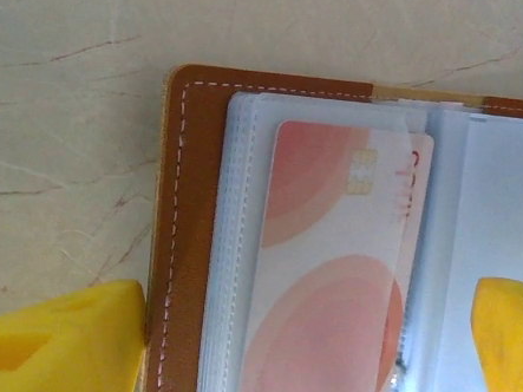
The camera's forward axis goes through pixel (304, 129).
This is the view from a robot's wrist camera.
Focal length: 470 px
Prompt: x, y, z in centimeters of the card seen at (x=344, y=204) relative to the camera (x right, y down, z forward)?
Response: (1.0, 1.9, 11.4)

